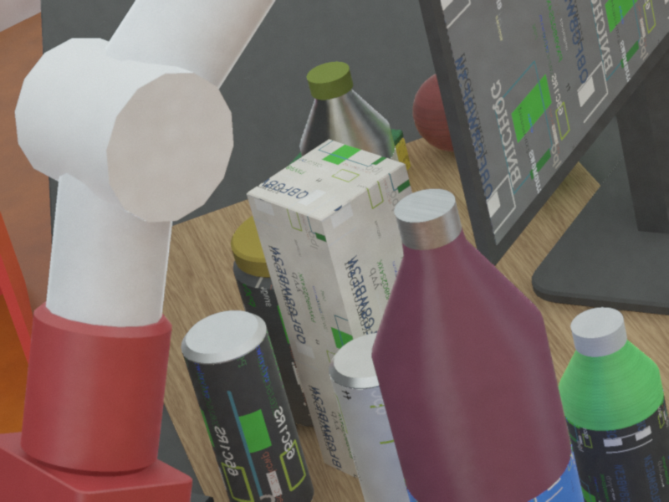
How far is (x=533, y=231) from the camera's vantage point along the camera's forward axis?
5.537 feet

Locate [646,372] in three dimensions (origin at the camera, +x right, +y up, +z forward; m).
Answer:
(0.177, -0.069, 1.331)

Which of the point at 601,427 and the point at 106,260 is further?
the point at 601,427

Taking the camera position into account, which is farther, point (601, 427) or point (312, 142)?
point (312, 142)

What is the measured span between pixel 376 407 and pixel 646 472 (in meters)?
0.160

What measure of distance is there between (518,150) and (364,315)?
135 millimetres

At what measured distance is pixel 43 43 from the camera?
2.175 meters

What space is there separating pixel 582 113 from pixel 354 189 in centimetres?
17.8

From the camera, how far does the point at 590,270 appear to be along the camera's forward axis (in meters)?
1.607

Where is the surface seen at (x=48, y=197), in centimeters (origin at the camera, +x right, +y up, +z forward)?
(-44.1, 8.2, 360.5)

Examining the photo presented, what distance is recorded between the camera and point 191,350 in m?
1.401

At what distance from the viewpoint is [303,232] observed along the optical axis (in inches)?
54.10

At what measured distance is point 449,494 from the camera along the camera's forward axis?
1.169 meters

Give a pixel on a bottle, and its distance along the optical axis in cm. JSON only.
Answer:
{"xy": [615, 413], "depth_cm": 132.3}

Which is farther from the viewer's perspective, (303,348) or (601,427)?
(303,348)

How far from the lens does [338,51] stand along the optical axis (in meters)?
2.017

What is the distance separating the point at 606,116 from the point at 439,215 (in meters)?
0.405

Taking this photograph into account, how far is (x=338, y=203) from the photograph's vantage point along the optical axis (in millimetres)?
1364
